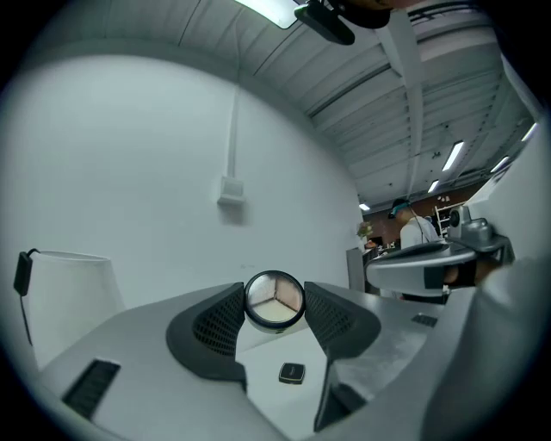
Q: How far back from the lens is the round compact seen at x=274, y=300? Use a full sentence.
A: The distance from the camera to the round compact seen at x=274, y=300 is 9 centimetres.
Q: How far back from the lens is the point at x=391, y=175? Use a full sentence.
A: The distance from the camera to the point at x=391, y=175 is 253 centimetres.
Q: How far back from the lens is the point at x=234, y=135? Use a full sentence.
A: The distance from the camera to the point at x=234, y=135 is 53 centimetres.
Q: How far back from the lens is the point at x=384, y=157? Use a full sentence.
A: The distance from the camera to the point at x=384, y=157 is 197 centimetres.
